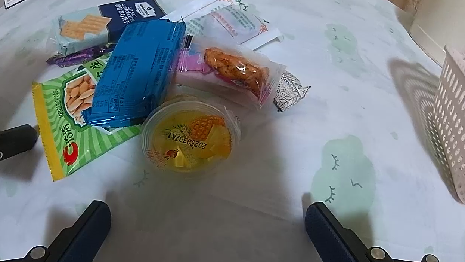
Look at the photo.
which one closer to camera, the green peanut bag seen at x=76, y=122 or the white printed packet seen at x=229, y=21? The green peanut bag, I think.
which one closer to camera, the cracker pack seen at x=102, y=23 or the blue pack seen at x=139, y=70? The blue pack, I think.
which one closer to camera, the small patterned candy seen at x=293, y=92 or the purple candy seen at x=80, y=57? The small patterned candy, I think.
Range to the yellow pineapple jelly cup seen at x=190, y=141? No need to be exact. Roughly 11 cm from the viewpoint.
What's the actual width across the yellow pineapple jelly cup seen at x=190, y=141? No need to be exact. Maybe 5 cm.
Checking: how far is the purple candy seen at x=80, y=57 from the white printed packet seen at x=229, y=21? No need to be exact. roughly 13 cm
